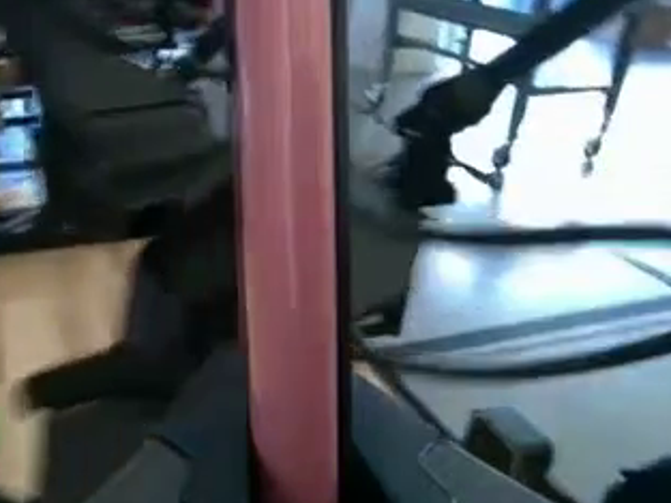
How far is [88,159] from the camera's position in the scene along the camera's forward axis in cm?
28.3

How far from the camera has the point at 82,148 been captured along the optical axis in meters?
0.29

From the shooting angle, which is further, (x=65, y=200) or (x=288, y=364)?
(x=65, y=200)

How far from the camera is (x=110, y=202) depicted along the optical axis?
0.913ft

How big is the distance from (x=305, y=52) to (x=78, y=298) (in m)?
0.63

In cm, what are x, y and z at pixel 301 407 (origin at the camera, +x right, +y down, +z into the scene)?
(-0.4, 1.6, 6.9)

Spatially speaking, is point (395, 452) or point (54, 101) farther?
point (54, 101)

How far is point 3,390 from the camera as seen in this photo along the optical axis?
0.51 metres

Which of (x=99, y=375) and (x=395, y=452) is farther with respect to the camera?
(x=99, y=375)

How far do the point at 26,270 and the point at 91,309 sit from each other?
0.11 metres

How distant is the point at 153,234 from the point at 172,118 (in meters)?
0.07

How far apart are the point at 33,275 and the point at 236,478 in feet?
2.23

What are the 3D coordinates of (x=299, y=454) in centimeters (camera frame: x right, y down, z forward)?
(-0.4, 2.0, 6.9)

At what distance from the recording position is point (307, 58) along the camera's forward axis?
0.215ft

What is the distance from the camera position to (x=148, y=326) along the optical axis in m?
0.27

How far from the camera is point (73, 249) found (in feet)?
2.38

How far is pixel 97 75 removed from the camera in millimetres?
318

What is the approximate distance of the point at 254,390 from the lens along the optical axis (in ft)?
0.23

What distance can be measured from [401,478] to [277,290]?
22mm

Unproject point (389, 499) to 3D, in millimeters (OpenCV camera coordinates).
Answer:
(5, 24, 68)
